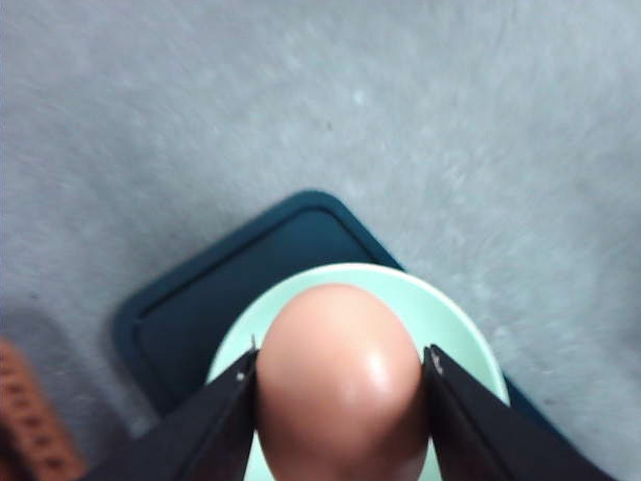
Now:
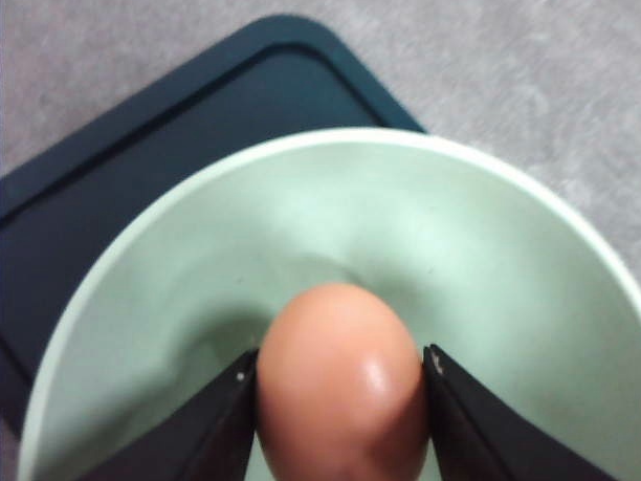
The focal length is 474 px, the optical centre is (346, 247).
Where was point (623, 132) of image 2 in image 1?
[509, 256]
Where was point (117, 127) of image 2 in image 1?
[219, 253]
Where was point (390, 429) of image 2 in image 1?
moved
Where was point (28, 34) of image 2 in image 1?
[165, 197]
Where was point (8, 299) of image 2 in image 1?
[157, 348]
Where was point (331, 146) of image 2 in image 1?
[339, 270]
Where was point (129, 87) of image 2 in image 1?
[223, 229]
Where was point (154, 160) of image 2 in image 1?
[238, 271]
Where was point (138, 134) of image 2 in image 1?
[230, 257]
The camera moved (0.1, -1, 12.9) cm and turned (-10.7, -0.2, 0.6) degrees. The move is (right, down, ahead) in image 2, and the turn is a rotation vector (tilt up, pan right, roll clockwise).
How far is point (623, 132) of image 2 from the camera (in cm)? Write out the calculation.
Match in image 1: (509, 256)
Lens distortion: small
With the camera's turn undone = (509, 256) rotated by (10.7, 0.2, -0.6) degrees = (513, 165)
Disparity in x = 513 − 623 = -110 px
Pixels from centre = 513 − 346 = 167 px
Depth = (focal length × move right − pixels from centre × move ahead) ÷ disparity = (474 × 0.1 − 167 × 12.9) ÷ (-110) = (47.4 − 2154.3) ÷ (-110) = -2106.9 ÷ (-110) = 19.2 cm
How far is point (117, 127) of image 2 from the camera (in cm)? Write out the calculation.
Match in image 1: (219, 253)
Lens distortion: small
With the camera's turn undone = (219, 253) rotated by (10.7, 0.2, -0.6) degrees = (218, 165)
Disparity in x = 218 − 117 = 101 px
Pixels from centre = 218 − 346 = -128 px
Depth = (focal length × move right − pixels from centre × move ahead) ÷ disparity = (474 × 0.1 − (-128) × 12.9) ÷ 101 = (47.4 − (-1651.2)) ÷ 101 = 1698.6 ÷ 101 = 16.8 cm
